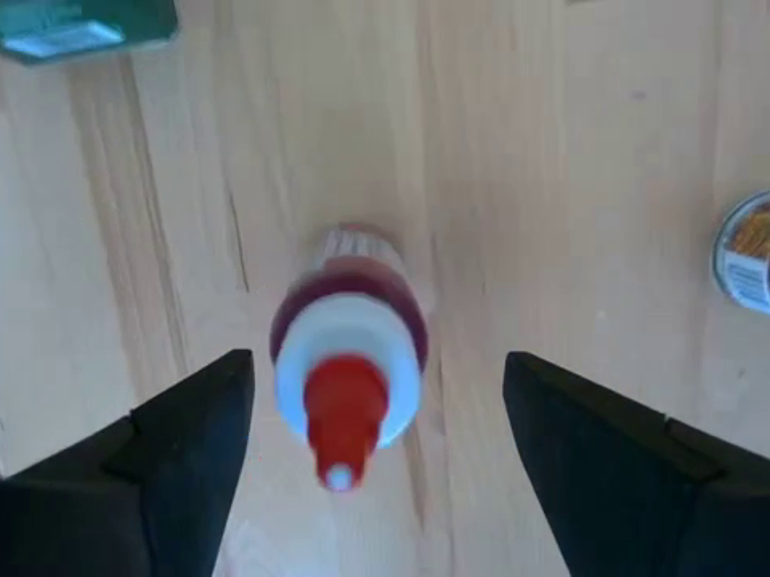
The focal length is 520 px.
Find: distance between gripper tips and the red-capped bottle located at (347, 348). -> 24 mm
